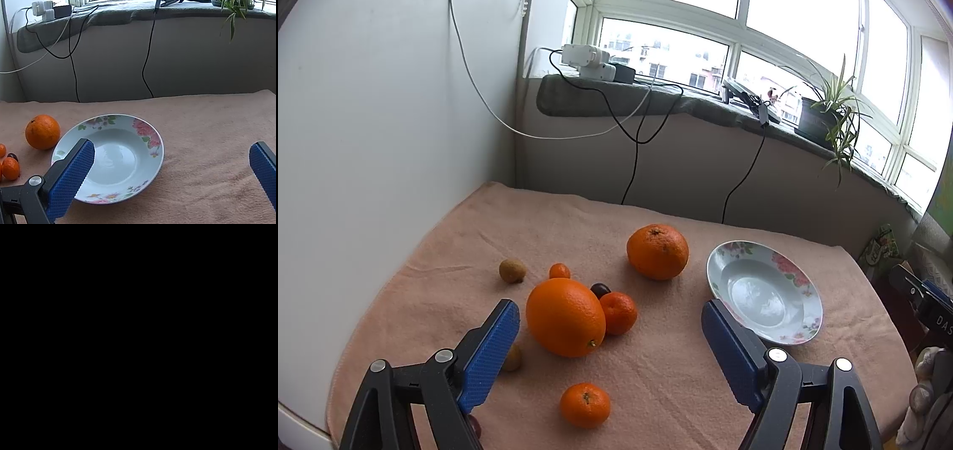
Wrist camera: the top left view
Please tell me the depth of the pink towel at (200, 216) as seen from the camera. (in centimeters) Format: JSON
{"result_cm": 20.2}
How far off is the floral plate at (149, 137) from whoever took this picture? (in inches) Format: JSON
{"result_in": 12.0}
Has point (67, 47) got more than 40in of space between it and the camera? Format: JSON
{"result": false}
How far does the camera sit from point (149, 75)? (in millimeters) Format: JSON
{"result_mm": 546}
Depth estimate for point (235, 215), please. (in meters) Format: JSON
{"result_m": 0.190}
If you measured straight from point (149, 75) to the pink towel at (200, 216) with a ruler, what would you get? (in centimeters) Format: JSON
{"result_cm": 42.3}
